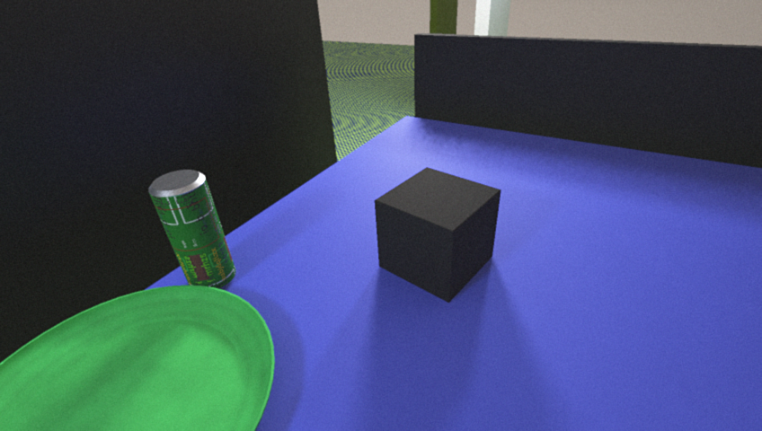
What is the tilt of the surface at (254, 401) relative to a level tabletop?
23 deg
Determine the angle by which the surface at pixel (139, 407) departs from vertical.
90 deg
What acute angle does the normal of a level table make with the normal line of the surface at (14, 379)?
24 deg
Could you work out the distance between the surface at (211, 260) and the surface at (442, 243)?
24.8 centimetres
